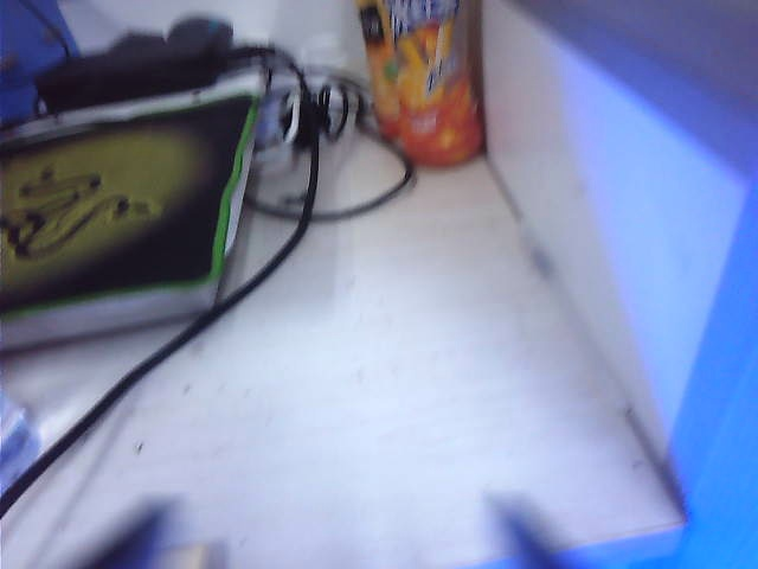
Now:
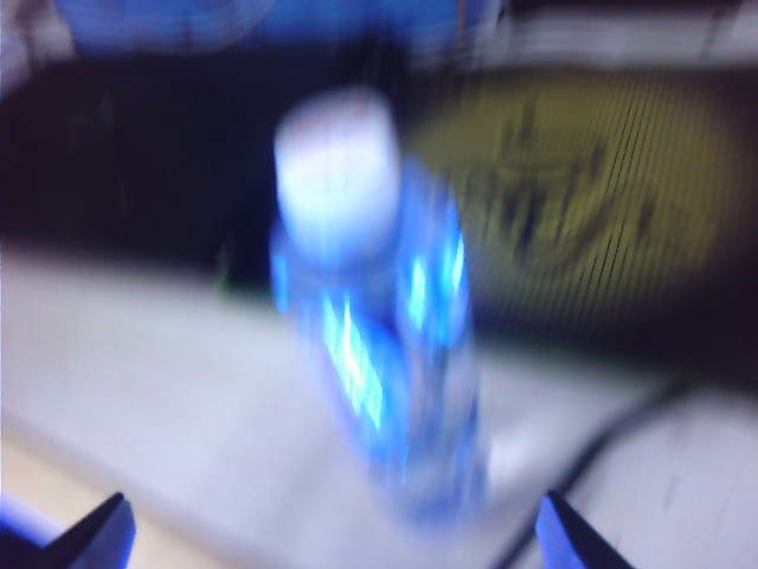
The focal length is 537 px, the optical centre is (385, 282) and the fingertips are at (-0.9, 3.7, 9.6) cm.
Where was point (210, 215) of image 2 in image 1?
out of view
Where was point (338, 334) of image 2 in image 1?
out of view
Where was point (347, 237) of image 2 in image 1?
out of view
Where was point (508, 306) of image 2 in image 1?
[6, 288]
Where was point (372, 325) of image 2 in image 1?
out of view
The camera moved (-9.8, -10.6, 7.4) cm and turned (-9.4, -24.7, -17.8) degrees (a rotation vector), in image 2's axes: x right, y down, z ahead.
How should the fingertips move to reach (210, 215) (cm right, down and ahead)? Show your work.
Match in image 1: out of view, so can't triangulate
Depth ≈ 30.9 cm
Right of the camera = (x - centre x) * depth / focal length = (210 - 385) * 30.9 / 537 = -10.1 cm
Down from the camera = (y - centre y) * depth / focal length = (215 - 282) * 30.9 / 537 = -3.9 cm
Offset = (right, down, depth) - fingertips = (-10.1, -3.9, 30.9) - (-0.9, 3.7, 9.6) = (-9.2, -7.6, 21.3) cm
If I closed now, would that point be between the fingertips? no
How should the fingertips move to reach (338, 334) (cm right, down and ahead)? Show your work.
Match in image 1: out of view, so can't triangulate
Depth ≈ 16.8 cm
Right of the camera = (x - centre x) * depth / focal length = (338 - 385) * 16.8 / 537 = -1.5 cm
Down from the camera = (y - centre y) * depth / focal length = (334 - 282) * 16.8 / 537 = 1.6 cm
Offset = (right, down, depth) - fingertips = (-1.5, 1.6, 16.8) - (-0.9, 3.7, 9.6) = (-0.6, -2.1, 7.2) cm
If I closed now, would that point be between the fingertips? no
